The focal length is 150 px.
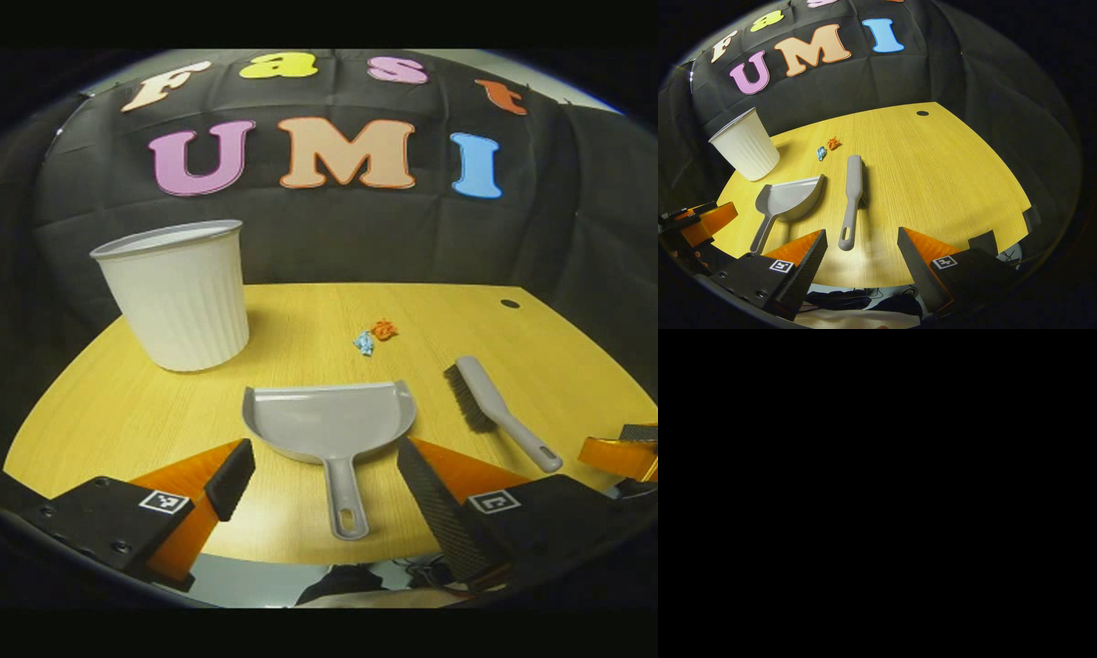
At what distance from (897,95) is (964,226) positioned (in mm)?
755

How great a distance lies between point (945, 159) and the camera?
0.39 meters

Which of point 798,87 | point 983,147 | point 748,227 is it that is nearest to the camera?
point 748,227

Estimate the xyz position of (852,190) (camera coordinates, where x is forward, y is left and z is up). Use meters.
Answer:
(0.282, 0.049, -0.059)

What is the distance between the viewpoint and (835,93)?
2.230ft

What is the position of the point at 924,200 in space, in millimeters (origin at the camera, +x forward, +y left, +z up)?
(309, -106, -90)

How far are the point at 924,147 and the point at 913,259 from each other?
40.3 cm

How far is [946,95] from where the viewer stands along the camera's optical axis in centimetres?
72.7

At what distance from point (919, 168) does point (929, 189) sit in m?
0.08

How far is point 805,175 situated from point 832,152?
13.8 centimetres

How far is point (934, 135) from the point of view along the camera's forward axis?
1.614ft

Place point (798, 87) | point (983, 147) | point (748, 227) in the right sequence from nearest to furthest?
point (748, 227) < point (983, 147) < point (798, 87)

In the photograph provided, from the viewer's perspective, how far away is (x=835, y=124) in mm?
704

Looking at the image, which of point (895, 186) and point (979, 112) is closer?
point (895, 186)

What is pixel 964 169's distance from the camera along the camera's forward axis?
1.164ft

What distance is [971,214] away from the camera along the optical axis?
256mm

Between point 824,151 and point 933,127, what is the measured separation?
1.399 feet

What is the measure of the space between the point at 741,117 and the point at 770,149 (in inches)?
7.90

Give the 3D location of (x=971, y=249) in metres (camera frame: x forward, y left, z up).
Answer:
(0.080, -0.076, -0.073)

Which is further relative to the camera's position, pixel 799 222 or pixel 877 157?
pixel 877 157

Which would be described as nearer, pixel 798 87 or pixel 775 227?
pixel 775 227

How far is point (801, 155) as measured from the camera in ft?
1.77

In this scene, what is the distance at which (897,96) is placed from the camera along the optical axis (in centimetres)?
73.4
